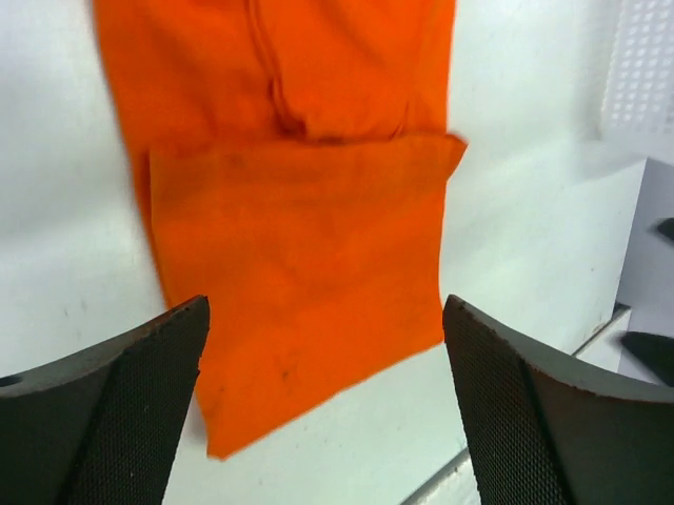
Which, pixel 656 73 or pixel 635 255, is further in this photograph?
pixel 635 255

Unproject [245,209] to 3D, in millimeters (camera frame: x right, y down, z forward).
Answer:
(-53, -25, 223)

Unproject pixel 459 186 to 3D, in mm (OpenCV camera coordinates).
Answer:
(99, -59, 352)

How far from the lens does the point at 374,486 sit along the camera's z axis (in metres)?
0.407

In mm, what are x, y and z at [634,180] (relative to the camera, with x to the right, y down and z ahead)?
(430, -112, 601)

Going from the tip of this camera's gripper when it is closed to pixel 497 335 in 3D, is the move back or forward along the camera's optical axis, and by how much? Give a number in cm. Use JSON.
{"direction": "back", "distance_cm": 3.9}

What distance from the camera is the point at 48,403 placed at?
6.6 centimetres

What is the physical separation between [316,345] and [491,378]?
186 mm

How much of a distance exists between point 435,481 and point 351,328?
305mm

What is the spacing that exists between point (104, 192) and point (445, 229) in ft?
0.856

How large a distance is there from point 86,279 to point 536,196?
0.417 m

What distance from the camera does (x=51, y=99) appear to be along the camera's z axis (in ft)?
0.544

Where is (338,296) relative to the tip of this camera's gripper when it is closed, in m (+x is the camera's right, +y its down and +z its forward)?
(0.005, 0.003, 0.132)

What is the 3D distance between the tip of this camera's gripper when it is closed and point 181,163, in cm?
10.9

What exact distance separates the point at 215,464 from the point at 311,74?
256 millimetres

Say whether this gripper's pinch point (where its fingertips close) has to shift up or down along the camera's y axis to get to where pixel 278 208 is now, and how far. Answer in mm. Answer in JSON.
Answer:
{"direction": "up", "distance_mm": 51}

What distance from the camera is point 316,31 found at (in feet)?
0.690

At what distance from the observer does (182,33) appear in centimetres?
17.9

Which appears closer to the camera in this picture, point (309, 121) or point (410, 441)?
point (309, 121)

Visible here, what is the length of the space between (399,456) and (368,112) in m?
0.343

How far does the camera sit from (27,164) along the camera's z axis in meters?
0.169

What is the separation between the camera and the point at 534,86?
1.247 ft

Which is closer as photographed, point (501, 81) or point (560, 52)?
point (501, 81)

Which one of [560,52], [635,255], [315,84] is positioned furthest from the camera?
[635,255]

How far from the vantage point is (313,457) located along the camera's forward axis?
338 millimetres

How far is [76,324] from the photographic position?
199mm

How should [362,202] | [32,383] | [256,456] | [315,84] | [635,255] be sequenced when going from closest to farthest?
[32,383]
[315,84]
[362,202]
[256,456]
[635,255]
